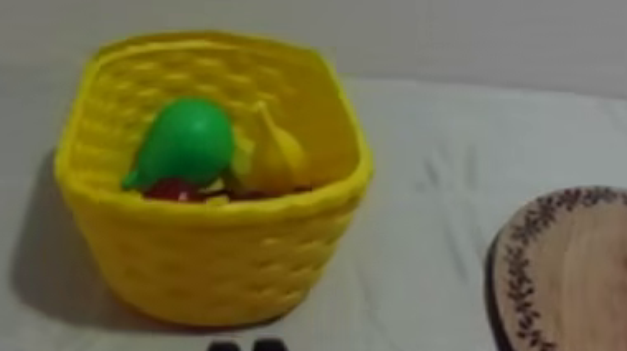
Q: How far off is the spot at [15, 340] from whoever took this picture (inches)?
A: 14.3 inches
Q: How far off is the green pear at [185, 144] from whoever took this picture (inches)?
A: 18.1 inches
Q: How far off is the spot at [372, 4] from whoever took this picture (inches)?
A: 26.6 inches
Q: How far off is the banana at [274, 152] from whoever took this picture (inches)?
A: 18.7 inches
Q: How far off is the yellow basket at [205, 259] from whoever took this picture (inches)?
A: 13.4 inches
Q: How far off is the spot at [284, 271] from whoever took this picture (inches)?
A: 14.5 inches
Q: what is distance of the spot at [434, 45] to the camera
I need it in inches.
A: 27.8 inches
